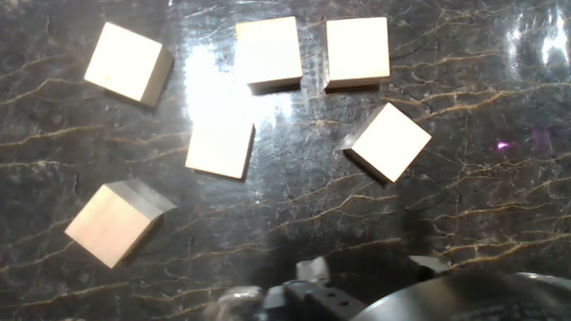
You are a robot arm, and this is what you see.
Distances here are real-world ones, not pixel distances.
Question: Distance, the point at (502, 107) to the point at (0, 22)? A rough figure will do.
Answer: approximately 47 cm

Question: Distance, the point at (103, 132) to the point at (259, 52)? A rough figure will do.
Answer: approximately 16 cm

Question: Distance, the point at (126, 281) to the point at (61, 132)? A rough figure will do.
Answer: approximately 15 cm

Question: At what distance from the camera does the point at (327, 58) appear? A rough figure will do.
Answer: approximately 38 cm

Question: How far into the scene is the point at (103, 132), counting from the camera? A rough figure will do.
Answer: approximately 41 cm

